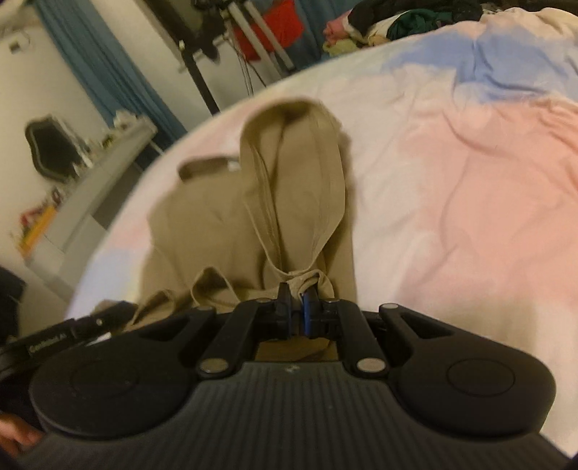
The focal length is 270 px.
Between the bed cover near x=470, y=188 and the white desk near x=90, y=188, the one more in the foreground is the bed cover.
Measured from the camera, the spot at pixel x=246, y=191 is 19.2cm away.
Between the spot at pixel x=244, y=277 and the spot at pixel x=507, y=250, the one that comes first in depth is the spot at pixel x=507, y=250.
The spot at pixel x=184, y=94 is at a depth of 159.1cm.
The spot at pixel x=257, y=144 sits 22.7cm from the camera.
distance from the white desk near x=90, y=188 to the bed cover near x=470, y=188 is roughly 150.3cm
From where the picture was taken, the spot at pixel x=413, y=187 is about 19.5cm away.
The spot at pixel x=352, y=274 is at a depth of 17.4cm.
